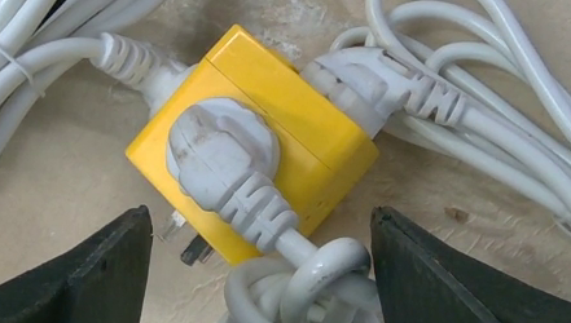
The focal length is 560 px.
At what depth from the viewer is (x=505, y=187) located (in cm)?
21.4

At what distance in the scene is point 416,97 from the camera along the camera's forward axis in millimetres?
191

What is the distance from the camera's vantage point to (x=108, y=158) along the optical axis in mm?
256

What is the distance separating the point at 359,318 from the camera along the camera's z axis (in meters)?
0.153

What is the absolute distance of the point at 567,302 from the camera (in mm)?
84

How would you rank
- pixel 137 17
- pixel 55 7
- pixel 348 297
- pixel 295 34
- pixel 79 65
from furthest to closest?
pixel 79 65
pixel 295 34
pixel 137 17
pixel 55 7
pixel 348 297

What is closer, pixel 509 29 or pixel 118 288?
pixel 118 288

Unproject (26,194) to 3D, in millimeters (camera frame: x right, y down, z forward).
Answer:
(-123, 16, 264)

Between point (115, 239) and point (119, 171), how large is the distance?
145 millimetres

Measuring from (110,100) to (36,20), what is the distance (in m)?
0.087

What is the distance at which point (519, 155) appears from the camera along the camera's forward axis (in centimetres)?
19.3

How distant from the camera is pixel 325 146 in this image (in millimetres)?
170

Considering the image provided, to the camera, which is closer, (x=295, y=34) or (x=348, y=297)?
(x=348, y=297)

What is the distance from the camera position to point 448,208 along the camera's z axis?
0.714 ft

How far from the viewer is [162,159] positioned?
0.586 feet

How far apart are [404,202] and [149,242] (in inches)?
4.37

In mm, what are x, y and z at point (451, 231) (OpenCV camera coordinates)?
(63, 26, 217)

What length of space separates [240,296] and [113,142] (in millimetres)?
135

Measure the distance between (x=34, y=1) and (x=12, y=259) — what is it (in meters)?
0.141

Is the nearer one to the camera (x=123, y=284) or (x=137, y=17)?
(x=123, y=284)

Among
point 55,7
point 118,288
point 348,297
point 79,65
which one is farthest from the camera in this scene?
point 79,65

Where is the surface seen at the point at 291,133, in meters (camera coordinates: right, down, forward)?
(0.002, -0.009, 0.173)

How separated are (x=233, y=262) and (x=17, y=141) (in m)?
0.154
